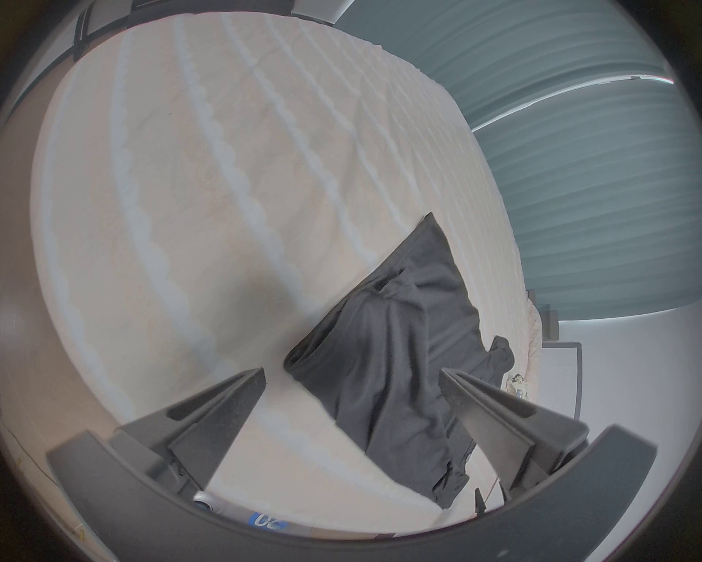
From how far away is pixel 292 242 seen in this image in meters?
0.15

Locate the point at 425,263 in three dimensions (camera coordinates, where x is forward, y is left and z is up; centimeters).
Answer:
(23.9, -9.8, 2.3)

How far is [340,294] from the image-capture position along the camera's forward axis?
0.546 feet

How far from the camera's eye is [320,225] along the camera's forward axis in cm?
16.2

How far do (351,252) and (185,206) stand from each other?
0.460 ft

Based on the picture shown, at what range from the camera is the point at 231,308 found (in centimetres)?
11.5

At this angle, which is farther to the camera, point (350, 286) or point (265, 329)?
point (350, 286)

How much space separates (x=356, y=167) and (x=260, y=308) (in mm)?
179

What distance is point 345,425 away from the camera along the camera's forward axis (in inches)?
5.47

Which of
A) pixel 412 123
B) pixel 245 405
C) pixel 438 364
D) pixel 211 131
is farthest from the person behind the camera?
pixel 412 123

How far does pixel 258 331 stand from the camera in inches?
4.85

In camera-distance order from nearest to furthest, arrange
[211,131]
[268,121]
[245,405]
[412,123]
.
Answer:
1. [245,405]
2. [211,131]
3. [268,121]
4. [412,123]

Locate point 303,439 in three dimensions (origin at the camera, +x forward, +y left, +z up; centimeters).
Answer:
(12.7, 3.9, -13.2)

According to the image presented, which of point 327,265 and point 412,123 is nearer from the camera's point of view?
point 327,265

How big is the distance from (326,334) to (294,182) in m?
0.13

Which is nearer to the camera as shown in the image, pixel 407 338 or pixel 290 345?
pixel 290 345

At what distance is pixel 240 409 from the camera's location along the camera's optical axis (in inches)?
2.63

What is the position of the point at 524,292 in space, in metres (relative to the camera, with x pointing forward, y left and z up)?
(0.969, -1.139, -0.078)

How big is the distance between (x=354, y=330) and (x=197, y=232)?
13.9 cm

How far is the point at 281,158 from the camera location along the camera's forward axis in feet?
0.48

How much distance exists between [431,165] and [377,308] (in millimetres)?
319

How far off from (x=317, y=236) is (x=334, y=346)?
0.09 m

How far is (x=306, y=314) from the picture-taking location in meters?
0.15
